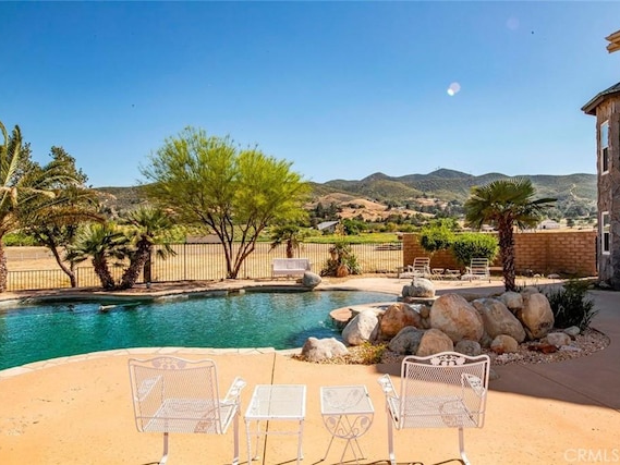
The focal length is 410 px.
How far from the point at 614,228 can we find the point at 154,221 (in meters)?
15.2

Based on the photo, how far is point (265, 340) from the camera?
331 inches

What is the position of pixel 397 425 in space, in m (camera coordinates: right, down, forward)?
(0.68, 1.49, 3.13)

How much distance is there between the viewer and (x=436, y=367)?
10.7ft

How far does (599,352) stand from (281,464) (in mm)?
5498

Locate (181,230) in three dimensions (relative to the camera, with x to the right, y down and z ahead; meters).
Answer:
(-4.75, -0.08, 15.24)

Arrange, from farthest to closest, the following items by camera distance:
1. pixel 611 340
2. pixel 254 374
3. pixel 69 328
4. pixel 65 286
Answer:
pixel 65 286 > pixel 69 328 > pixel 611 340 > pixel 254 374

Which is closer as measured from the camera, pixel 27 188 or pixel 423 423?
pixel 423 423

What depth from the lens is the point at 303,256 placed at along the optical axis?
26476 millimetres

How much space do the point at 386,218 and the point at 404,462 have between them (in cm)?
6544

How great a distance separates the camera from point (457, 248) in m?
17.2

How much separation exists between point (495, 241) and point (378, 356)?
1286cm

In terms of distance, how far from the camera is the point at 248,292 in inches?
566

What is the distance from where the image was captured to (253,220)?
57.1 ft

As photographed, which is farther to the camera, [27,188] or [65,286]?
[65,286]

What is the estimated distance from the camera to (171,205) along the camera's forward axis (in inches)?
662

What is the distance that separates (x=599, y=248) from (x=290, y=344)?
1219 centimetres

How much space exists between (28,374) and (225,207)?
11438 millimetres

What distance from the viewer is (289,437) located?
3.84 metres

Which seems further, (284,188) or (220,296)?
(284,188)

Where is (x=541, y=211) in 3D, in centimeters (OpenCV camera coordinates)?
(563, -51, 977)

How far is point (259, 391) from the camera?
11.5ft

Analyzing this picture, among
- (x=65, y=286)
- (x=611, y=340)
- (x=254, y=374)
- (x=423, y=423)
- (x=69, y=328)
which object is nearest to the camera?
(x=423, y=423)
